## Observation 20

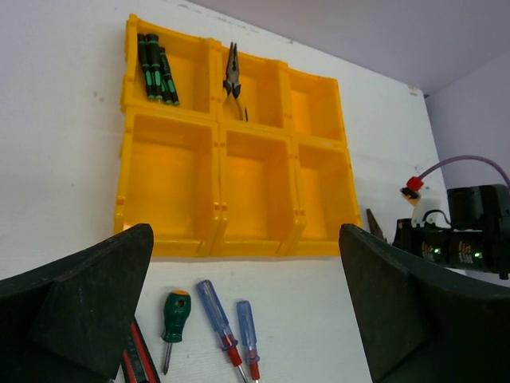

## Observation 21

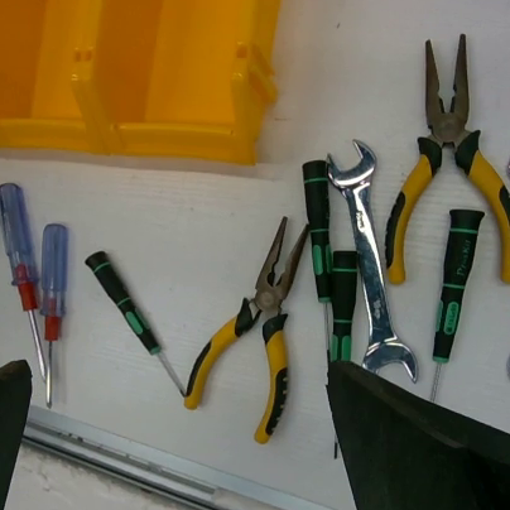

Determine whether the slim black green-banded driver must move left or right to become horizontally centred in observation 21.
left
